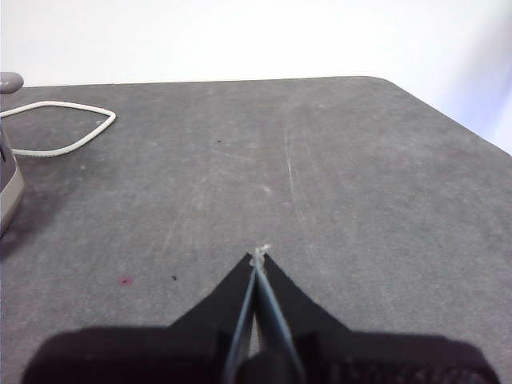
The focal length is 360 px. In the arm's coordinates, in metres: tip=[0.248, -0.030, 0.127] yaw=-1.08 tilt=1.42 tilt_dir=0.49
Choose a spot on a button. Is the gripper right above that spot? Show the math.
Button: at (9, 80)
Spot straight below the gripper: below the image
Gap right in the image ≈ -0.194 m
Gap up in the image ≈ 0.176 m
Image right, in the arm's axes = (cos(yaw), sin(yaw)) = (cos(-1.08), sin(-1.08)) = (0.471, -0.882)
Image up, in the arm's axes = (-sin(yaw), cos(yaw)) = (0.882, 0.471)
Move = gap right × image right + gap up × image up = -0.194 × (0.471, -0.882) + 0.176 × (0.882, 0.471) = (0.064, 0.254) m
Target = tip + move = (0.248, -0.030) + (0.064, 0.254) = (0.312, 0.224) m
Distance to move = √(0.064² + 0.254²) = 0.262 m
Lined up (within 0.02 m)? 0.262 ≥ 0.02, so no
